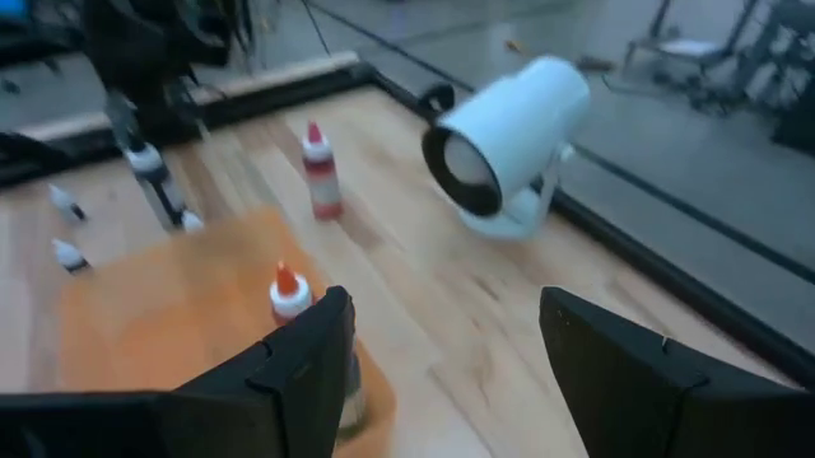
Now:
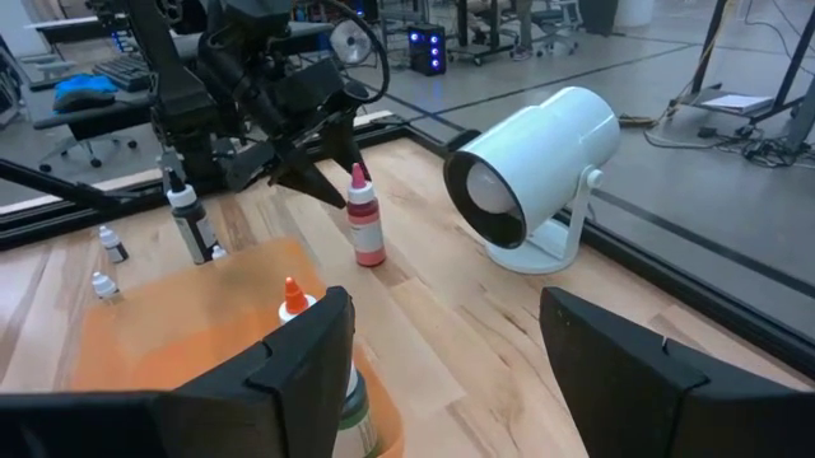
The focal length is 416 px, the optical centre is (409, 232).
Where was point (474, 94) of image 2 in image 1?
[436, 26]
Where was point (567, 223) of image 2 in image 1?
[538, 191]
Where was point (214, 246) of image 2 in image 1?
[183, 210]
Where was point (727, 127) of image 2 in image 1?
[679, 73]
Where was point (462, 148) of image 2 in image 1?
[442, 119]
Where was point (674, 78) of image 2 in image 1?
[634, 15]
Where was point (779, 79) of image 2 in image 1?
[732, 26]
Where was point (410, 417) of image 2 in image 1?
[393, 381]
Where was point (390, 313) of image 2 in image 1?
[368, 280]
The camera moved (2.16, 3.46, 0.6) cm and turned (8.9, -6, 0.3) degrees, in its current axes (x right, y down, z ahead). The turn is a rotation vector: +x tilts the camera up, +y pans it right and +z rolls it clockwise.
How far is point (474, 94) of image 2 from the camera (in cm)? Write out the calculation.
Match in image 1: (436, 26)
Lens distortion: small
Corrected for the turn = (436, 26) rotated by (-8.9, 6, -0.3) degrees = (476, 99)
Disparity in y = 99 - 94 = 5 px, too small to triangulate
Depth by eye ≈ 374.9 cm
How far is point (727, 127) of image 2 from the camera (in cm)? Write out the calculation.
Match in image 1: (679, 73)
Lens distortion: small
Corrected for the turn = (679, 73) rotated by (-8.9, 6, -0.3) degrees = (730, 133)
Disparity in y = 133 - 127 = 6 px, too small to triangulate
Depth by eye ≈ 280.1 cm
